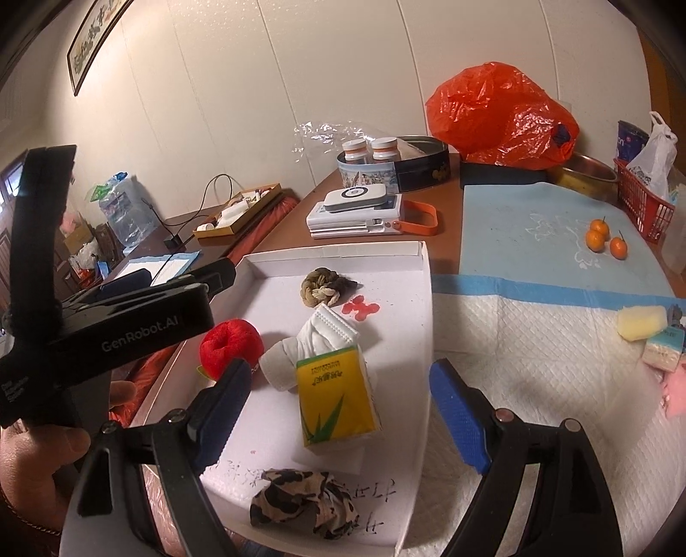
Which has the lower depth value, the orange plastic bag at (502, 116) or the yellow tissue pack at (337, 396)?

The yellow tissue pack.

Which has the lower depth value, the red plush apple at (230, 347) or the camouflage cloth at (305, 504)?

The camouflage cloth.

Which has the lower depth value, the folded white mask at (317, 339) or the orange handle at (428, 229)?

The folded white mask.

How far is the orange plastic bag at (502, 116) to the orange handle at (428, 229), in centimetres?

29 cm.

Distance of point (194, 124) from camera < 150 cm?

Yes.

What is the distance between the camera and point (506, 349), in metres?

0.21 m.

